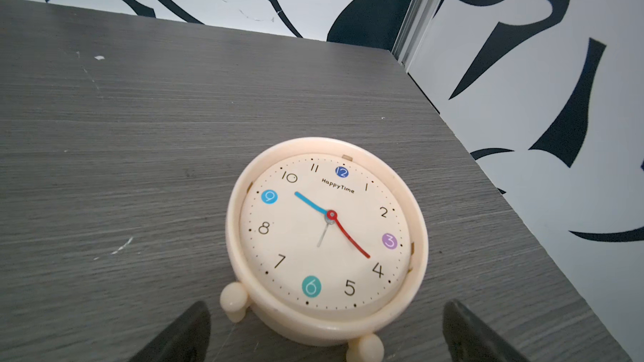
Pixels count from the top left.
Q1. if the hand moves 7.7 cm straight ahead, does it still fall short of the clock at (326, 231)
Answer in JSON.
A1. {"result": false}

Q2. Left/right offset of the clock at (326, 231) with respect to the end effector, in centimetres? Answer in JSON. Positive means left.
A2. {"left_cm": 0.2}

